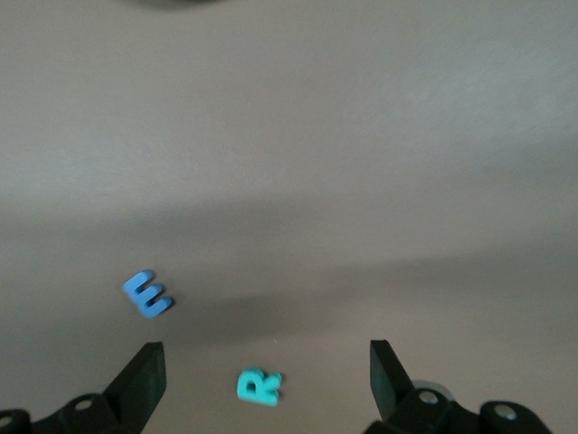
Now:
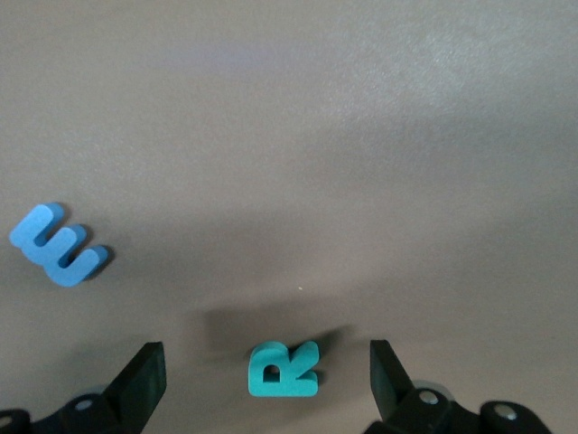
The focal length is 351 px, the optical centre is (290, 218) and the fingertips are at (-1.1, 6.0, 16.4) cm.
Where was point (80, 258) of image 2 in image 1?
[157, 302]
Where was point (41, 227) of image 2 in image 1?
[139, 284]
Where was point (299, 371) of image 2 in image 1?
[267, 388]
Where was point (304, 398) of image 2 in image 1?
[269, 404]
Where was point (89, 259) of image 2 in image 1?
[161, 303]
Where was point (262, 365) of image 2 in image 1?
[246, 381]
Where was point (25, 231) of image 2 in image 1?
[130, 285]
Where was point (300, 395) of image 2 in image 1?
[266, 402]
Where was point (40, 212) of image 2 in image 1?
[140, 276]
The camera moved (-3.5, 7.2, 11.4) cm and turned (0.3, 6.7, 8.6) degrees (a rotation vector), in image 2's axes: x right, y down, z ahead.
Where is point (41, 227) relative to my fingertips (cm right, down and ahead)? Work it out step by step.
In image 1: (139, 284)
Lens distortion: small
With the camera's turn undone = (139, 284) rotated by (-0.3, -6.7, -8.6) degrees = (100, 316)
Parallax in y = 316 - 227 = 89 px
Pixels from centre = 316 - 218 = 98 px
Depth = (focal length · move down - pixels from centre · move ahead) / parallax = (351 · 7.2 - 98 · 11.4) / 89 = (2527.2 - 1117.2) / 89 = 1410 / 89 = 15.8 cm
Right of the camera ≈ -11.4 cm
Down from the camera ≈ 0.4 cm
Offset = (right, down, depth) - fingertips = (-11.4, 0.4, 15.8) - (-1.1, 6.0, 16.4) = (-10.3, -5.6, -0.6) cm
If I closed now, would that point be between the fingertips? no
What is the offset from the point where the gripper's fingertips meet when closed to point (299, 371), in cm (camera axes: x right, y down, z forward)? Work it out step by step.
In image 1: (267, 388)
Lens distortion: small
With the camera's turn undone = (267, 388) rotated by (-0.3, -6.7, -8.6) degrees = (252, 397)
Parallax in x = 252 - 299 = -47 px
Pixels from centre = 252 - 290 = -38 px
Depth = (focal length · move right - pixels from centre · move ahead) / parallax = (351 · (-3.5) - (-38) · 11.4) / (-47) = (-1228.5 - (-433.2)) / (-47) = -795.3 / (-47) = 16.9 cm
Right of the camera = (x - centre x) · depth / focal length = (299 - 290) · 16.9 / 351 = 0.4 cm
Down from the camera = (y - centre y) · depth / focal length = (371 - 218) · 16.9 / 351 = 7.4 cm
Offset = (right, down, depth) - fingertips = (0.4, 7.4, 16.9) - (-1.1, 6.0, 16.4) = (1.5, 1.4, 0.5) cm
If I closed now, would that point be between the fingertips? maybe
